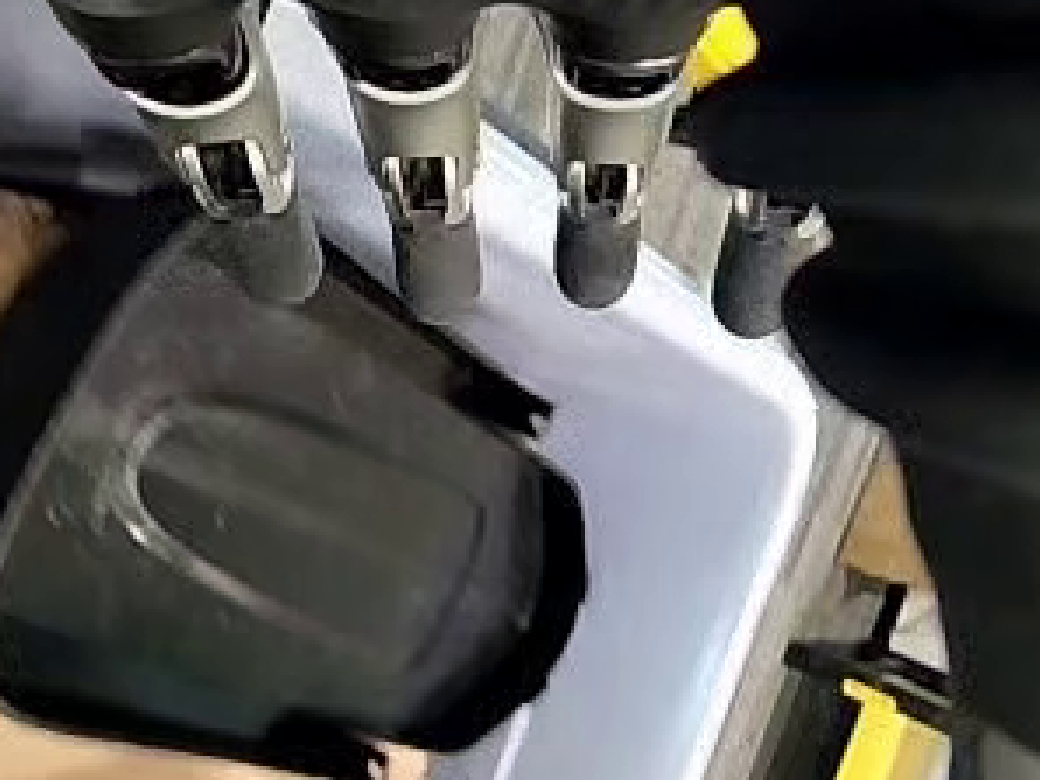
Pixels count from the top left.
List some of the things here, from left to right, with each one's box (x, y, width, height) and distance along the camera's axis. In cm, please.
black plastic part: [221, 192, 105, 112]; 16.1 cm
black plastic part: [392, 213, 91, 109]; 17.5 cm
black plastic part: [553, 210, 88, 98]; 17.2 cm
black plastic part: [711, 213, 80, 126]; 16.3 cm

